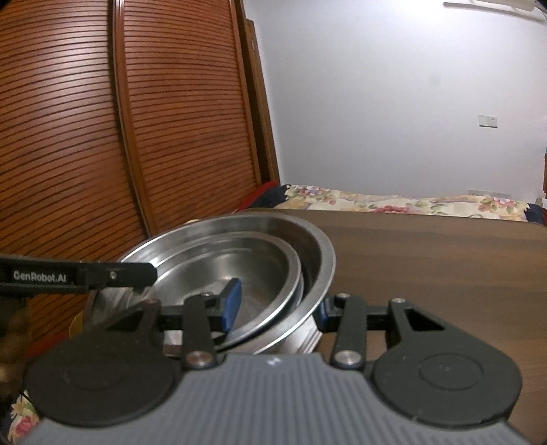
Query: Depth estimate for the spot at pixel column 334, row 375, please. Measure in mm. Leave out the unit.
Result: 49
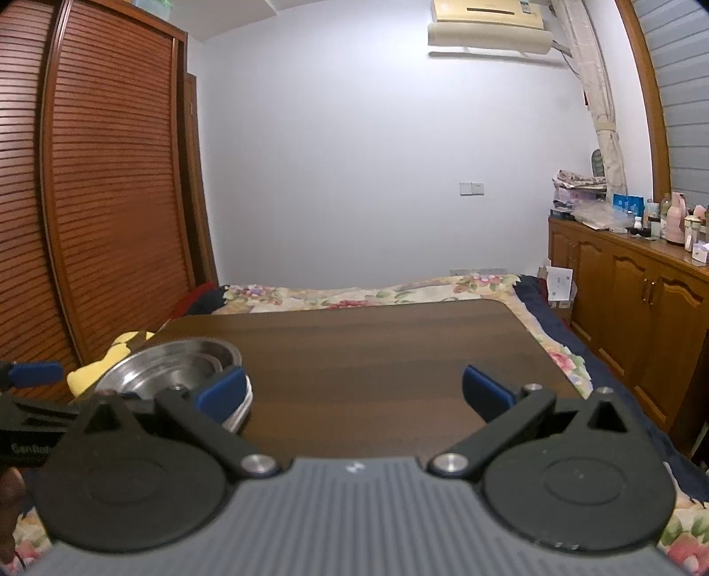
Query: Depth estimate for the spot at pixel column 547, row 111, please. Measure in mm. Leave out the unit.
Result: 1813
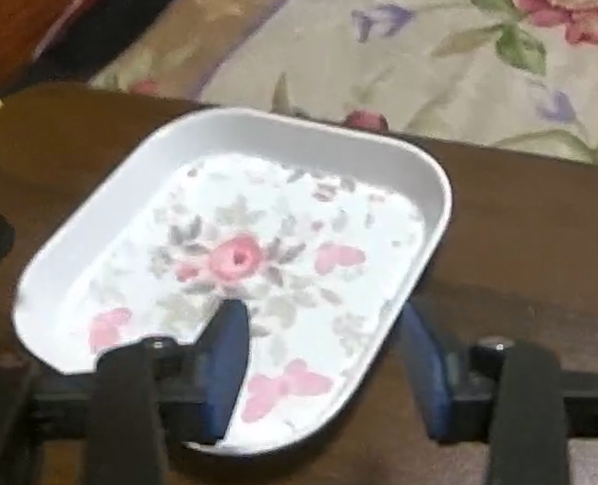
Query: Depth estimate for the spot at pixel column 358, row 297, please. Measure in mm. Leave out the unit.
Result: 255
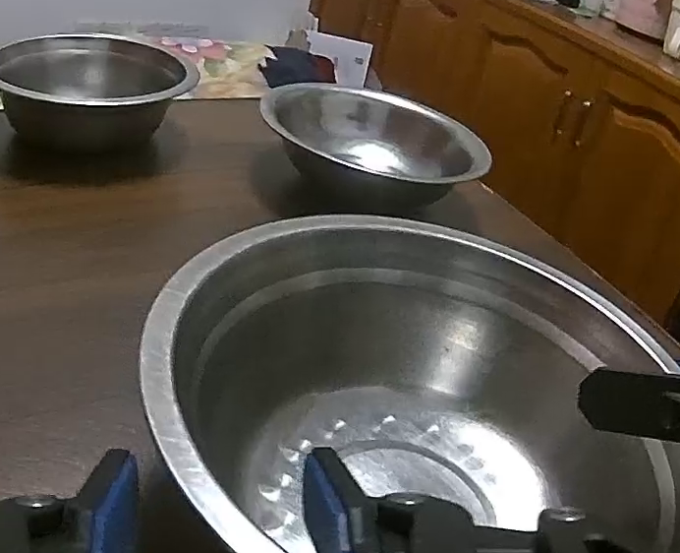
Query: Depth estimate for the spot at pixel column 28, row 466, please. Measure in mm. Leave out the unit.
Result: 208
